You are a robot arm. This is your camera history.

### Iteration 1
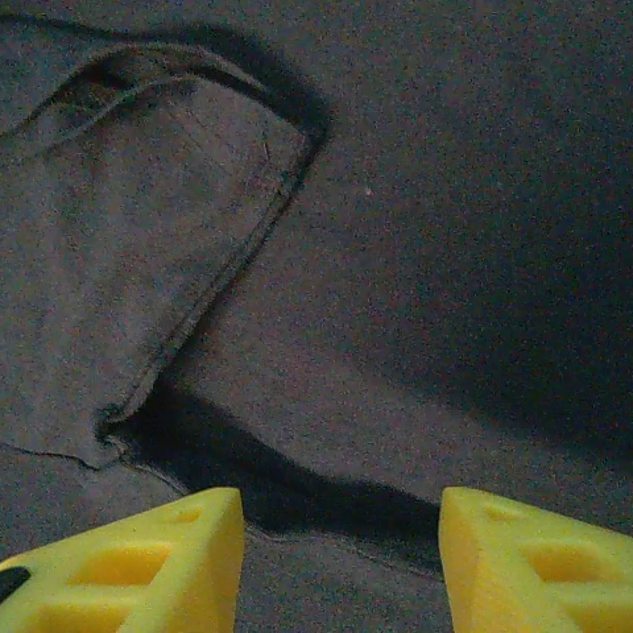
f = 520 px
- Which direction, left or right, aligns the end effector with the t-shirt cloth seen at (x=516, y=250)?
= right
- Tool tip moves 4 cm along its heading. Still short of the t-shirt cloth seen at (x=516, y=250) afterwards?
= Yep

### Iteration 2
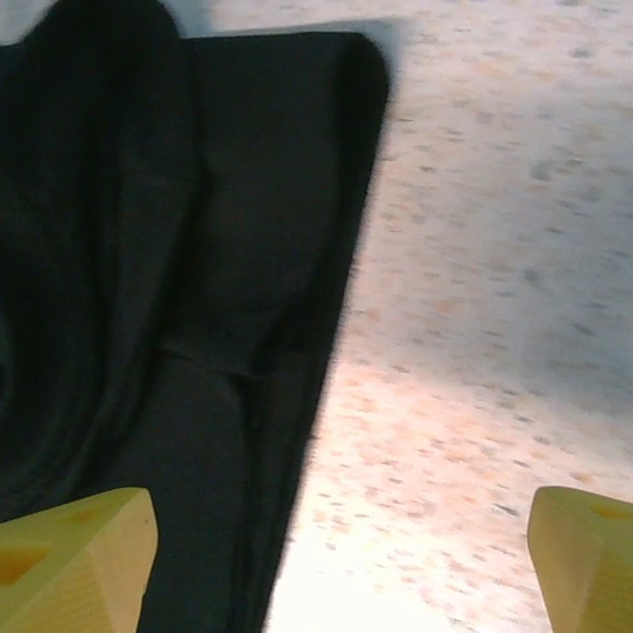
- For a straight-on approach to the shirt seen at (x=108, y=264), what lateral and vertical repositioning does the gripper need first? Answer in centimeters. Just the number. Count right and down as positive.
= (-8, -1)

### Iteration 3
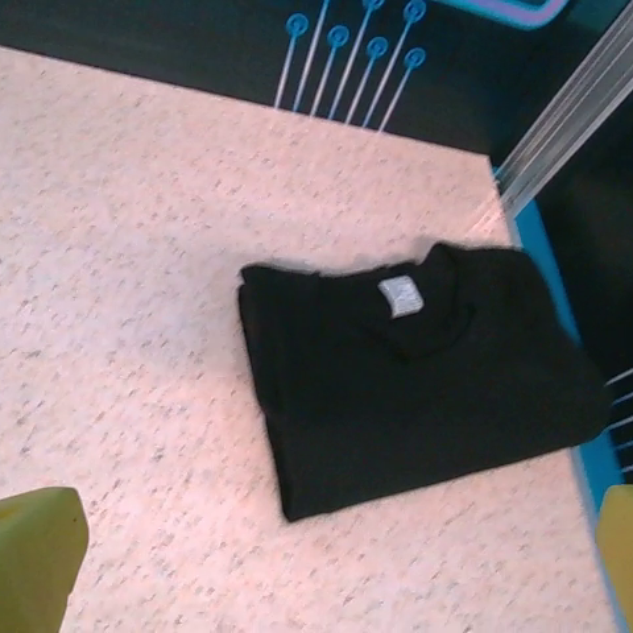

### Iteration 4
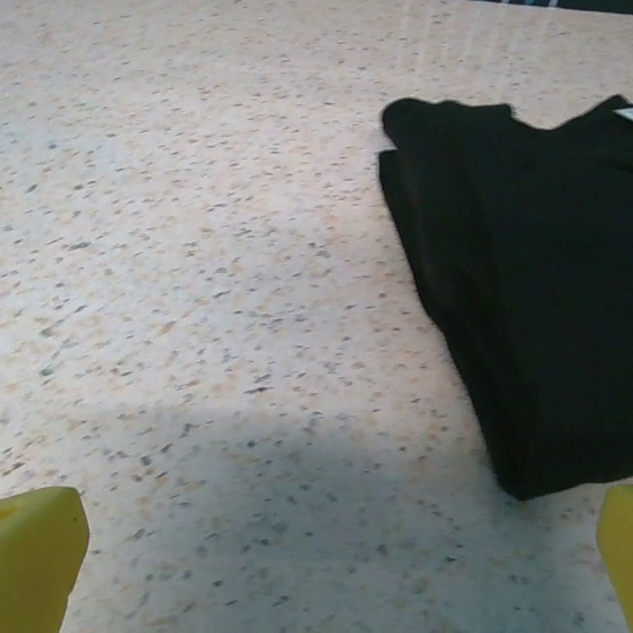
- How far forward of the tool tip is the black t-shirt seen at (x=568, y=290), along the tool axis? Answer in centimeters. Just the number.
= 7
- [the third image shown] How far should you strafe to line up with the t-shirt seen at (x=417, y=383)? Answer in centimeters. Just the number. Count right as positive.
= 5
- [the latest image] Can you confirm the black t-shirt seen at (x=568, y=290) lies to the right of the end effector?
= Yep
